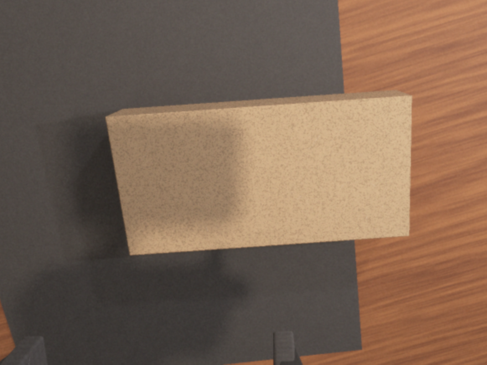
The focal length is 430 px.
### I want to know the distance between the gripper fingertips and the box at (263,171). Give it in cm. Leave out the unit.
21.2

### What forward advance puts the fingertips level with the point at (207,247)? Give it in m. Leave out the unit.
0.213

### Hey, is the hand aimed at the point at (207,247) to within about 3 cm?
nope

